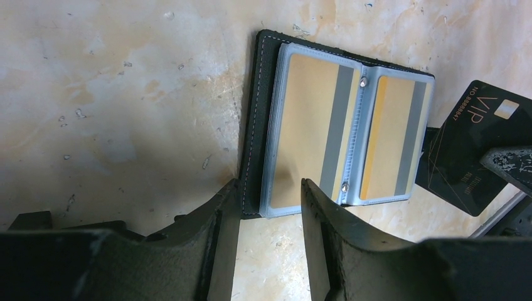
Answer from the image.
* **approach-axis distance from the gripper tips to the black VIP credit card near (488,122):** 2.0 inches
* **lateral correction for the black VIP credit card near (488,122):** right
